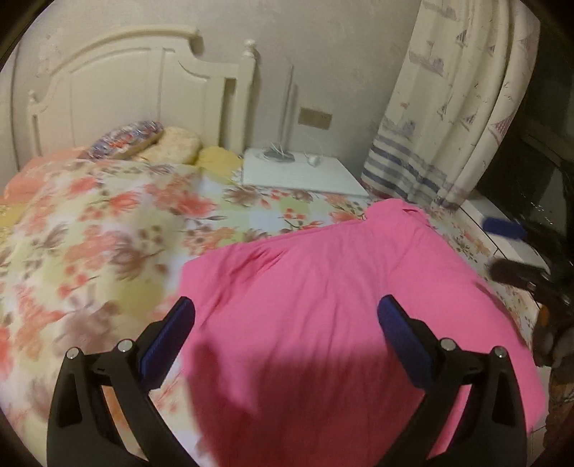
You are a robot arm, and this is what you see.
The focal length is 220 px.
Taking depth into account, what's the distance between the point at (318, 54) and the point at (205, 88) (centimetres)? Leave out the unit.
56.1
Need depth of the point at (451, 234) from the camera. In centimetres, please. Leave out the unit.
48.4
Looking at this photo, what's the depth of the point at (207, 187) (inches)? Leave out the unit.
16.5
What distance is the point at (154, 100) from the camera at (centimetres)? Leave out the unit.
77.2
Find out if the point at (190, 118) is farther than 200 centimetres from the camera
No
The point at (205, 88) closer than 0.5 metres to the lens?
No
